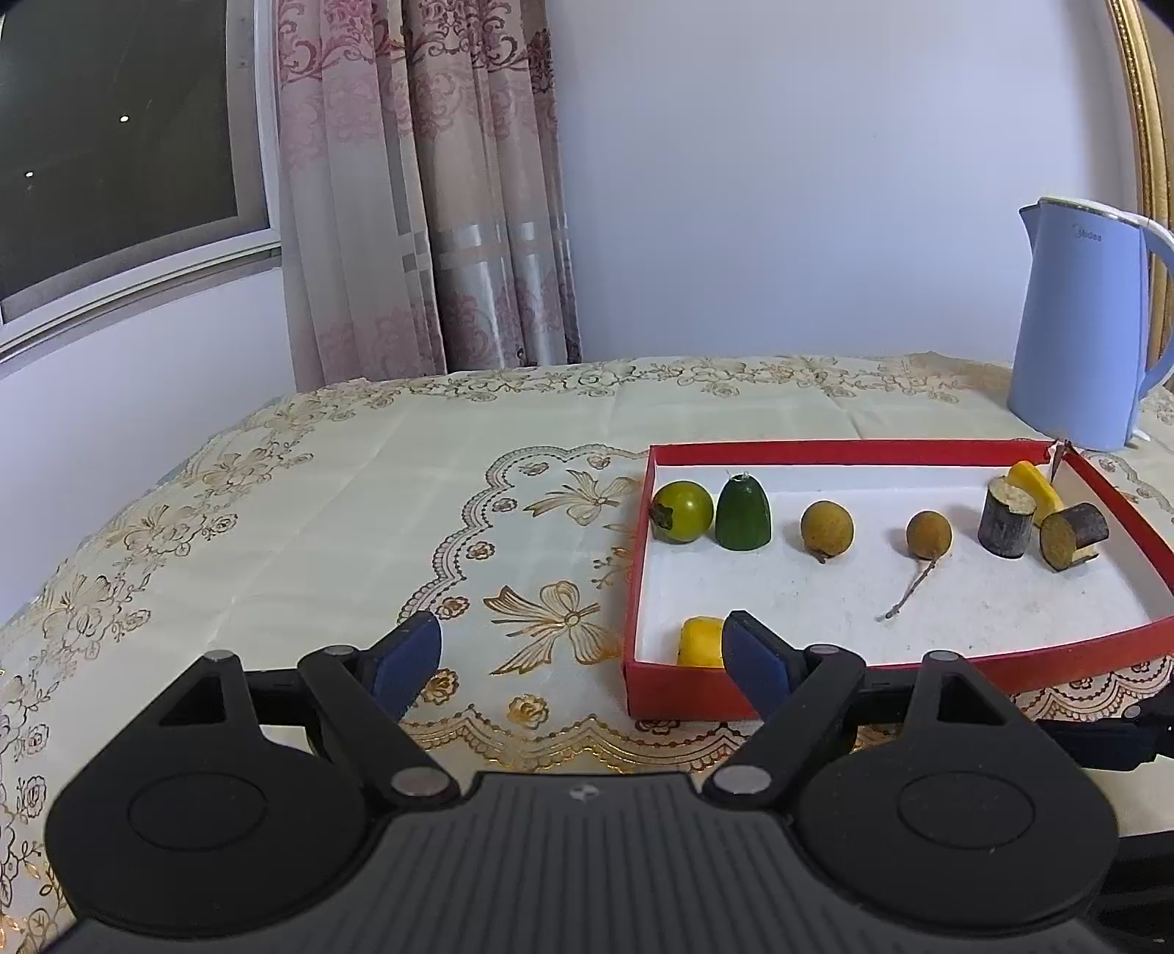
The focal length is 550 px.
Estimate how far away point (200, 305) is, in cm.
73.0
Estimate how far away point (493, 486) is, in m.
0.397
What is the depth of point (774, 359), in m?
0.602
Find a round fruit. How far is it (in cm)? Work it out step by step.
Location: (682, 505)
Edge pixels: (649, 511), (713, 511)
Apparent size = 713 - 649 = 64 px
Physical size ≈ 3.6 cm
Depth = focal length * physical size / apparent size = 550 * 3.6 / 64 = 30.9 cm
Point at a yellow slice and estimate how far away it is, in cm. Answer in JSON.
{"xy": [703, 630], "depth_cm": 21.2}
